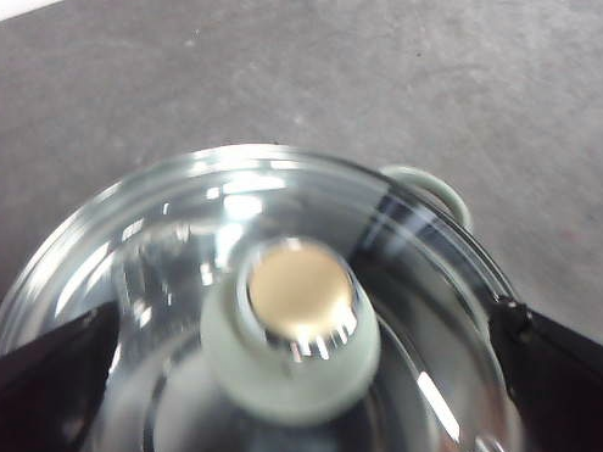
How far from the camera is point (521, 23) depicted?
69.9 cm

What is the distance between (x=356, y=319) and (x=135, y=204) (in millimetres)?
143

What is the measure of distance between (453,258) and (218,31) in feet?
1.402

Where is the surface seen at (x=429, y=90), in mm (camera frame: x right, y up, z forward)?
(139, 147, 595)

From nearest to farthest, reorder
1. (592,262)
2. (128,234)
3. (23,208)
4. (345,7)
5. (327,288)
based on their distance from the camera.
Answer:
(327,288), (128,234), (23,208), (592,262), (345,7)

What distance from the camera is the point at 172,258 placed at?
0.303m

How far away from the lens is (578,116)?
59.8cm

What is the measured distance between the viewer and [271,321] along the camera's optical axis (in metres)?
0.202

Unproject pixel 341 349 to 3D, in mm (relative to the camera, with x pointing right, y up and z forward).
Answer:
(15, -46, 207)

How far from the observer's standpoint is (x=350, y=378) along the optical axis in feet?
0.698

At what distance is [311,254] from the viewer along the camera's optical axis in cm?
22.0

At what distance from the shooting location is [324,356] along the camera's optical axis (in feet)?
0.669

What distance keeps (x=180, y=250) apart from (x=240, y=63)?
33.5 cm

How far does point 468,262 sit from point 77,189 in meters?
0.322

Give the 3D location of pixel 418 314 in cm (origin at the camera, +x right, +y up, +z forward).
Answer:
(6.6, -5.0, 31.4)

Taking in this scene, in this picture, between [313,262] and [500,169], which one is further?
[500,169]

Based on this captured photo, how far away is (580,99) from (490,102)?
0.365 ft

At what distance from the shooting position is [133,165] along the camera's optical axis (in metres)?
0.482

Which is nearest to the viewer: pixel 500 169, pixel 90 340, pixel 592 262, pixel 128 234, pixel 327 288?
pixel 90 340

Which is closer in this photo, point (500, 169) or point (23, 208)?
point (23, 208)

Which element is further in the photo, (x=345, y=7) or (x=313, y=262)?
(x=345, y=7)

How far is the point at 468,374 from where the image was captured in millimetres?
291

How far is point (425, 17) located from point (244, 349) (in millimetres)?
591
